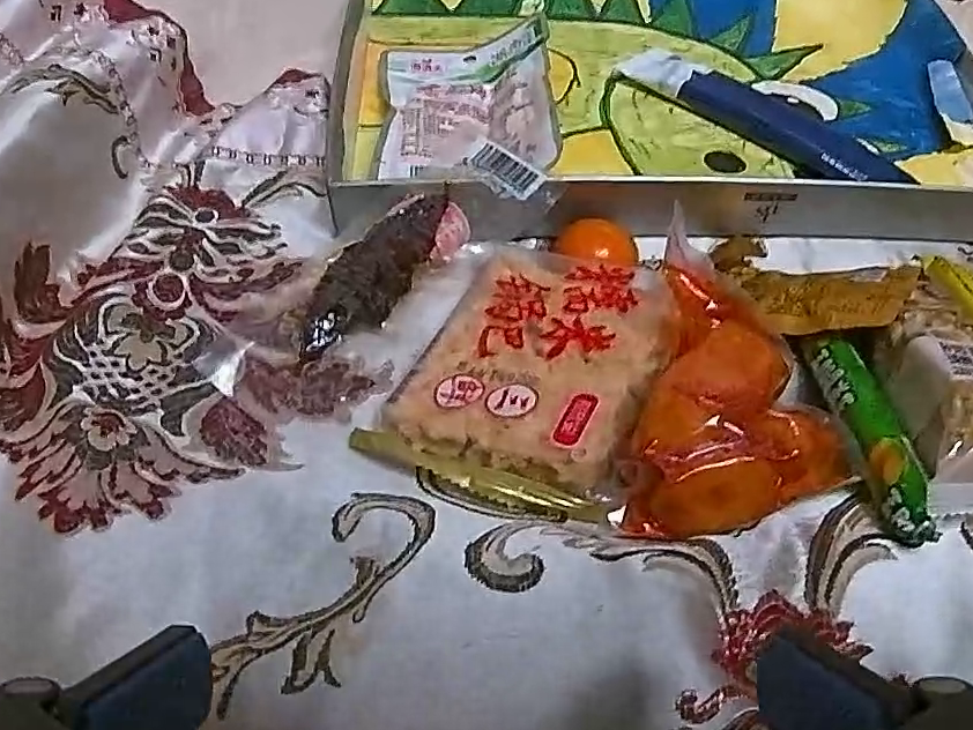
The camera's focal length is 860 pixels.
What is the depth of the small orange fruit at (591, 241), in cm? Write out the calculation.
Real span ≈ 3.1 cm
Edge pixels: (558, 238), (636, 245)
Apparent span = √((636 − 558)² + (245 − 238)²) = 78 px
Distance = focal length × real span ÷ apparent span = 860 × 3.1 ÷ 78 = 34.2 cm
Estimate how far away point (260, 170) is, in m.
0.382
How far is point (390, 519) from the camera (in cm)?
23.0
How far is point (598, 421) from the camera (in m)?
0.251
